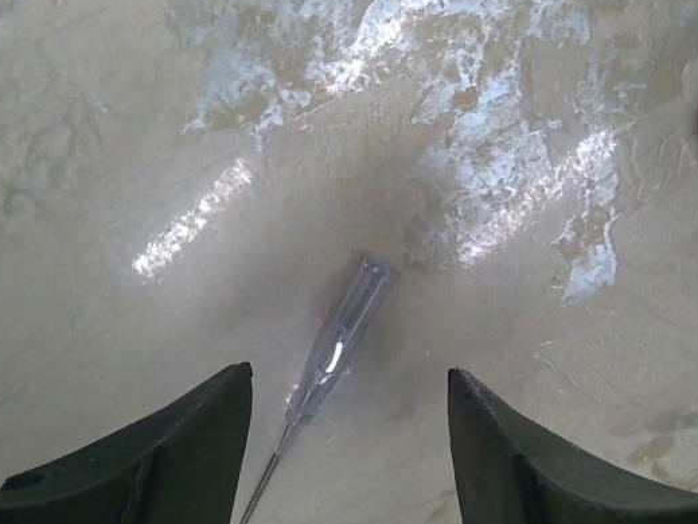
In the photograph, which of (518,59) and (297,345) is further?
(297,345)

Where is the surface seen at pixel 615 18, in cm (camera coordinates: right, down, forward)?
(8.1, -7.4, 15.9)

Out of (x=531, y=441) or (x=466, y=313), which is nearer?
(x=531, y=441)

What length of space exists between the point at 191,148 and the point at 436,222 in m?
0.085

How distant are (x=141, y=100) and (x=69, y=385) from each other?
0.360 feet

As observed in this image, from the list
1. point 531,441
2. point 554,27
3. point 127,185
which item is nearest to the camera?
point 531,441

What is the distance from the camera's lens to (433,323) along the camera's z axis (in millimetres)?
185

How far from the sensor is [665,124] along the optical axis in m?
0.164

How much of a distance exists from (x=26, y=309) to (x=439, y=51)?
0.170m

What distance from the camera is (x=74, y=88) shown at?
0.576 ft

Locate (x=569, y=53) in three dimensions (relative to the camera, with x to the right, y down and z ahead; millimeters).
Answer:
(69, -65, 162)

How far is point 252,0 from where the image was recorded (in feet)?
0.543

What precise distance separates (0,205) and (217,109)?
0.084m

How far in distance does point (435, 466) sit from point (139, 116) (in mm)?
164

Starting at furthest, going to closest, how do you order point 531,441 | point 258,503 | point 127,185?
point 258,503 → point 127,185 → point 531,441

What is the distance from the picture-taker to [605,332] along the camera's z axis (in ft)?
0.596

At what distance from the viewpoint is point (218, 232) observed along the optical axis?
0.601 ft

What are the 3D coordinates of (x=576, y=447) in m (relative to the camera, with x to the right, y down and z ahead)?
(0.039, 0.032, 0.086)

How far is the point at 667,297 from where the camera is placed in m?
0.177

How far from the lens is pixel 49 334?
0.645 ft

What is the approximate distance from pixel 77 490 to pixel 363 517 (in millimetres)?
166

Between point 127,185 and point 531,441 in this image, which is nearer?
point 531,441

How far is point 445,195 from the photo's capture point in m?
0.175
